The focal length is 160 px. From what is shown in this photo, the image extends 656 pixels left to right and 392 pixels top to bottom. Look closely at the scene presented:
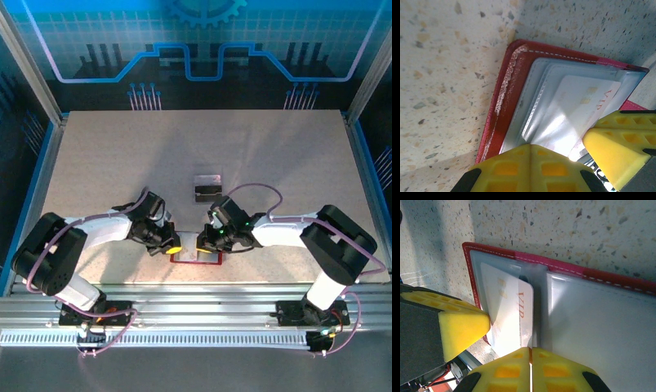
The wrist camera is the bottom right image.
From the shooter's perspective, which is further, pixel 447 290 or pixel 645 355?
pixel 447 290

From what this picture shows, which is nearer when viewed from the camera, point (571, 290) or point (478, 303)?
point (571, 290)

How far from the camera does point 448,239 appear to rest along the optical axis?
0.505ft

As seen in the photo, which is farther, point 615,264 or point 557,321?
point 557,321

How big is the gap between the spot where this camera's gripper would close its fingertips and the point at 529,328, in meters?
0.017

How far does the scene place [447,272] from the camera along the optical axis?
186 millimetres

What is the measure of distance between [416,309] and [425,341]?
22mm

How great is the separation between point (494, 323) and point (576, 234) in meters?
0.102

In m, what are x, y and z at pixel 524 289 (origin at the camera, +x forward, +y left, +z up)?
(0.093, 0.002, 0.005)

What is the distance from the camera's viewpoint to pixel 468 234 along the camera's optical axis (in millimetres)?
126

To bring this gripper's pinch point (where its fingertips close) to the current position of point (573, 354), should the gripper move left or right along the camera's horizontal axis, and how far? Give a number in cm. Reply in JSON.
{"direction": "right", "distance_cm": 2.4}

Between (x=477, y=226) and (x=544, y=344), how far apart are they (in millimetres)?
96

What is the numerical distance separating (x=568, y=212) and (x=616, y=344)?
6.1cm

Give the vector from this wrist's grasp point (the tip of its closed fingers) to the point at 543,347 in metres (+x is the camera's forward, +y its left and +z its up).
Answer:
(0.012, -0.008, 0.002)

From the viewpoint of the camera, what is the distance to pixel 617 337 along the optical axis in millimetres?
67

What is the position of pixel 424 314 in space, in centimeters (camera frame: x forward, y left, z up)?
(9.6, 6.4, -1.1)

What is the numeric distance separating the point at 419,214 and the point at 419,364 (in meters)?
0.174

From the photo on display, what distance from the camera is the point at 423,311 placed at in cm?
9.5

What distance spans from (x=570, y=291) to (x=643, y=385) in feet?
0.169

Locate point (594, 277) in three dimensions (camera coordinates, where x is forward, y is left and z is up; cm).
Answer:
(6.7, -2.8, 0.8)

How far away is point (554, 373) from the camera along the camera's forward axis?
71 mm

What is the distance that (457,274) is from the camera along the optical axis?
168 mm

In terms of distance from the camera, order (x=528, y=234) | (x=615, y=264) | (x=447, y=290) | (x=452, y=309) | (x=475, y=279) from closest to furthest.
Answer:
1. (x=615, y=264)
2. (x=528, y=234)
3. (x=452, y=309)
4. (x=475, y=279)
5. (x=447, y=290)

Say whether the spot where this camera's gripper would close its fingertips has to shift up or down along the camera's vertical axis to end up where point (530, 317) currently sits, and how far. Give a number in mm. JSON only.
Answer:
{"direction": "up", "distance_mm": 22}

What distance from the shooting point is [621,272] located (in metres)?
0.061

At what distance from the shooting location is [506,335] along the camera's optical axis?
0.430 feet

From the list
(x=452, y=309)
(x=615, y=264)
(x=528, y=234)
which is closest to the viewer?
(x=615, y=264)
